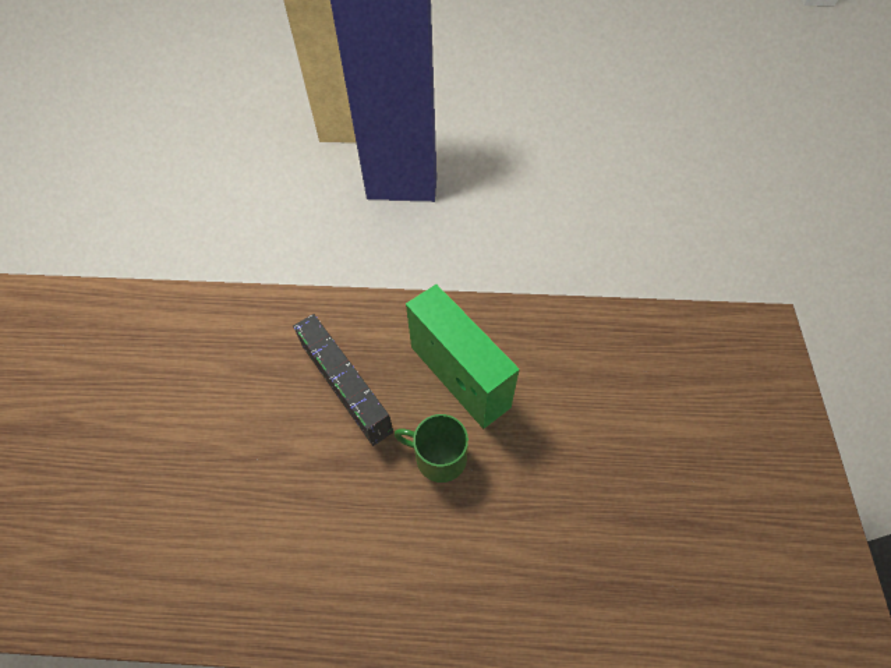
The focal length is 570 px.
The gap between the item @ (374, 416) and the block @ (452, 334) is 11.7 centimetres.
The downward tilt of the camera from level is 59°.
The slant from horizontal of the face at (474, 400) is 90°.
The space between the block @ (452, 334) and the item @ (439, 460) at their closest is 4.3 centimetres.
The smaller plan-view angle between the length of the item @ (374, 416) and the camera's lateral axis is 53°.
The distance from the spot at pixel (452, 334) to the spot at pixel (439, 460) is 21.1 centimetres.
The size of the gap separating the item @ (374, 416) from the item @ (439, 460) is 1.9 centimetres.
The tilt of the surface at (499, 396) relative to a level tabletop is 90°.
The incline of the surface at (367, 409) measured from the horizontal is 0°.
